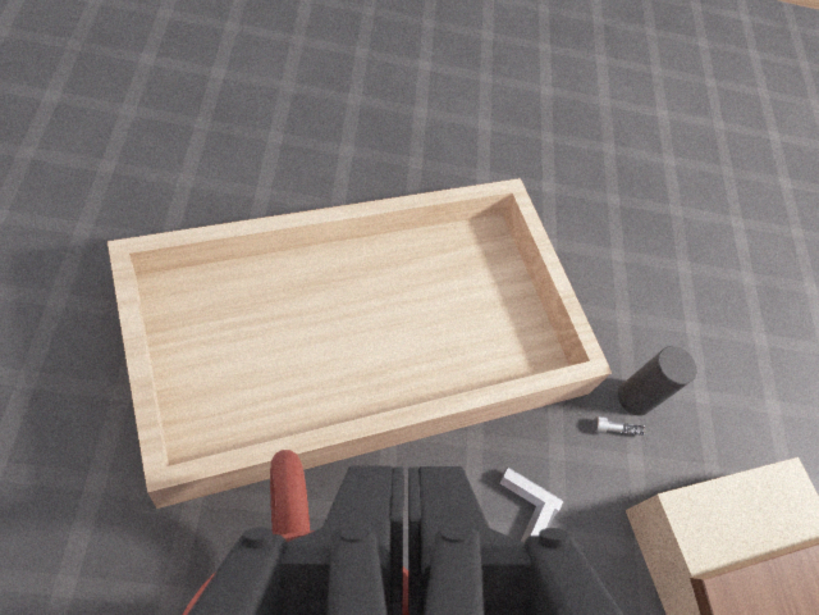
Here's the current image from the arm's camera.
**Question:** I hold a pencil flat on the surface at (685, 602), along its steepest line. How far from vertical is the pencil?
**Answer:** about 0 deg

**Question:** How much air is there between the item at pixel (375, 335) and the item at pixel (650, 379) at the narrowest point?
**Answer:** about 0.016 metres

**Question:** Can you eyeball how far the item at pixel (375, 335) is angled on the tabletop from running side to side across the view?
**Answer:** about 18 deg

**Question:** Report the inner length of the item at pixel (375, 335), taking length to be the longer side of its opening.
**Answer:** about 0.193 metres

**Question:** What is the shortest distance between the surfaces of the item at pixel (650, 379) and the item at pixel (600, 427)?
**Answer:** about 0.007 metres

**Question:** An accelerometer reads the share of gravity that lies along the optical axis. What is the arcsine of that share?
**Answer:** about 60 deg

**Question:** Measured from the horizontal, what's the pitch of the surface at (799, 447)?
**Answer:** about 0 deg

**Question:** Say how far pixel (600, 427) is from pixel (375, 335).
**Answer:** about 0.117 metres

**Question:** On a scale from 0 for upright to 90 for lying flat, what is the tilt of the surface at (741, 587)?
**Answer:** about 77 deg

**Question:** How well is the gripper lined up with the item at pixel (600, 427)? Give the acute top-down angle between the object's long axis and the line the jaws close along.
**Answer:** about 4 deg

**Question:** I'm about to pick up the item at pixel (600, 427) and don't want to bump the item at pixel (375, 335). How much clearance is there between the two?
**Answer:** about 0.013 metres

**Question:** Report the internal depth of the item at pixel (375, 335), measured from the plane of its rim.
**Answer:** about 0.019 metres

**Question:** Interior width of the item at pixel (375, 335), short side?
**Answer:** about 0.100 metres

